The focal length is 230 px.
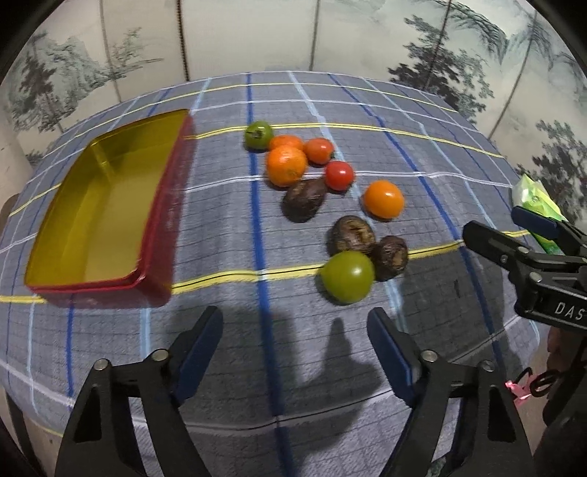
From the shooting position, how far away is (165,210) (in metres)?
0.156

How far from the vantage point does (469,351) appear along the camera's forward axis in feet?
0.465

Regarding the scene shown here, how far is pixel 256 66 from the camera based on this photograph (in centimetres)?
65.8

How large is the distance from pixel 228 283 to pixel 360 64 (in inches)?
37.86

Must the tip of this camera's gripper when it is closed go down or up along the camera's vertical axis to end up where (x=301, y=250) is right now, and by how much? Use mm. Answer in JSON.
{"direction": "up", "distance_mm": 33}

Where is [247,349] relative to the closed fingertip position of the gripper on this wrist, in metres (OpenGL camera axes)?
(-0.032, -0.035, -0.011)

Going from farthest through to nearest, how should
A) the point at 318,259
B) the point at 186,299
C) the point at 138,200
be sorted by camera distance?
the point at 138,200 → the point at 318,259 → the point at 186,299

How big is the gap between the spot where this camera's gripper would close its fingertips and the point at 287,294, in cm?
3.5

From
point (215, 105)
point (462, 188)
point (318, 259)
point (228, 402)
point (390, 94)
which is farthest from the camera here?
point (390, 94)

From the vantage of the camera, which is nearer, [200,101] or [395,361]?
[395,361]

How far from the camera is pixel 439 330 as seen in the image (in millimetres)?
154

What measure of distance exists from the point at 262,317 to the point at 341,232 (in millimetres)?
87

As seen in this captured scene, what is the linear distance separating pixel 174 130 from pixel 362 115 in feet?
0.986

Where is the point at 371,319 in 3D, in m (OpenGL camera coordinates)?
(0.039, -0.036, -0.105)

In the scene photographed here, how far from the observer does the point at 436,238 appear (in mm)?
202

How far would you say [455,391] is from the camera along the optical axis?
0.174 feet

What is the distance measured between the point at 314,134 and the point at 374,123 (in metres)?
0.122

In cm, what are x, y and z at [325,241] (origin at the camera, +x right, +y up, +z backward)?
(2.7, 0.6, -19.1)

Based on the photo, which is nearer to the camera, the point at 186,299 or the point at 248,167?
the point at 186,299

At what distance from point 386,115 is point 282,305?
1.268 feet

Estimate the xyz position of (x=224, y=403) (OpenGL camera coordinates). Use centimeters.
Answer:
(-4.6, -10.3, -11.9)

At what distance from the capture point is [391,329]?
8.7 centimetres

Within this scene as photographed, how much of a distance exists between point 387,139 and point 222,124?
24.8 centimetres

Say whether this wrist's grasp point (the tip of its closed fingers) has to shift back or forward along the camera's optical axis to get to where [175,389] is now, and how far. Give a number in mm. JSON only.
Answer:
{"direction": "back", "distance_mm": 75}

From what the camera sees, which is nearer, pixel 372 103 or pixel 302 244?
pixel 302 244

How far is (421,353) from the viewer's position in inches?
2.73

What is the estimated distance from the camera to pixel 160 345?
0.136 metres
